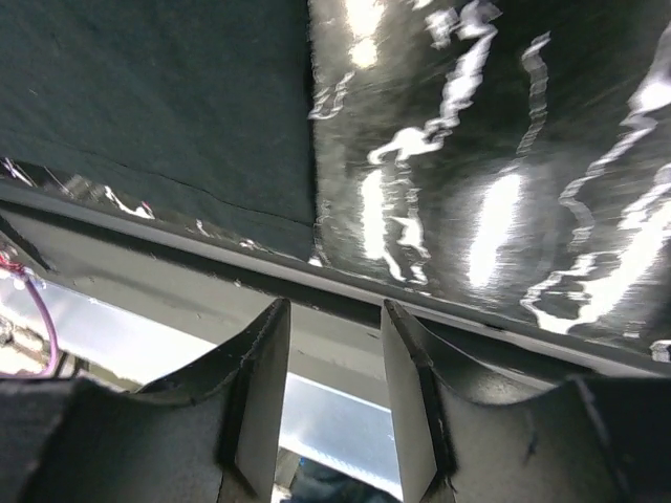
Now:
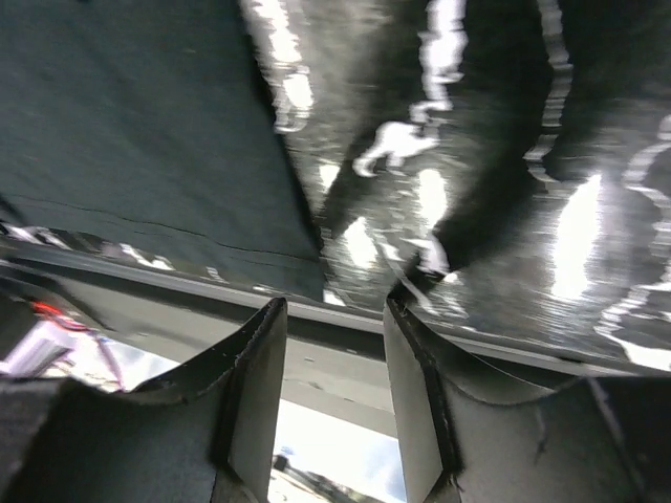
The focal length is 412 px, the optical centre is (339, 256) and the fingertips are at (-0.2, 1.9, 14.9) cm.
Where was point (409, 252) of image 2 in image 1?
[393, 227]
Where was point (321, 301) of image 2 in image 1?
[302, 261]
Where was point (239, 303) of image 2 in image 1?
[213, 257]
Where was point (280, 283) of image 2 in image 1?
[270, 241]
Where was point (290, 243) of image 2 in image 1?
[291, 208]
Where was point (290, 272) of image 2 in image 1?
[283, 233]
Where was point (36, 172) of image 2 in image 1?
[33, 107]
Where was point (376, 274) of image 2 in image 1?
[361, 242]
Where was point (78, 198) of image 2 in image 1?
[74, 138]
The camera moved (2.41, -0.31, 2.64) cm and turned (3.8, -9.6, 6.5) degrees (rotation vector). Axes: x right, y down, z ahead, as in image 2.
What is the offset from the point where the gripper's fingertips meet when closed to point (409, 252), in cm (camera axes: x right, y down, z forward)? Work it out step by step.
In image 1: (393, 227)
Lens distortion: small
With the camera's turn undone = (393, 227) rotated by (-3.8, 9.6, -6.5) degrees = (463, 244)
Shift in x = 463 − 409 = 54 px
Pixels from centre = 463 − 339 = 124 px
Depth = (focal length × move right − pixels from centre × move ahead) / shift = (412 × 2.41 − 124 × 2.64) / 54 = (992.92 − 327.36) / 54 = 665.56 / 54 = 12.3 cm
Right of the camera = (x − centre x) × depth / focal length = (409 − 339) × 12.3 / 412 = 2.1 cm
Down from the camera = (y − centre y) × depth / focal length = (252 − 256) × 12.3 / 412 = -0.1 cm
Offset = (right, down, depth) − fingertips = (2.1, -0.1, 12.3) − (-0.2, 1.9, 14.9) = (2.3, -2.0, -2.6) cm
Is that point where the fingertips would close? no
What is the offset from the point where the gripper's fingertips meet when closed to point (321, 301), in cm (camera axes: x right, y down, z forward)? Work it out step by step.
In image 1: (302, 261)
Lens distortion: small
With the camera's turn undone = (302, 261) rotated by (-3.8, 9.6, -6.5) degrees = (373, 289)
Shift in x = 373 − 321 = 52 px
Pixels from centre = 373 − 339 = 34 px
Depth = (focal length × move right − pixels from centre × move ahead) / shift = (412 × 2.41 − 34 × 2.64) / 52 = (992.92 − 89.76) / 52 = 903.16 / 52 = 17.4 cm
Right of the camera = (x − centre x) × depth / focal length = (321 − 339) × 17.4 / 412 = -0.8 cm
Down from the camera = (y − centre y) × depth / focal length = (301 − 256) × 17.4 / 412 = 1.9 cm
Offset = (right, down, depth) − fingertips = (-0.8, 1.9, 17.4) − (-0.2, 1.9, 14.9) = (-0.6, 0.0, 2.5) cm
Is that point where the fingertips would close? no
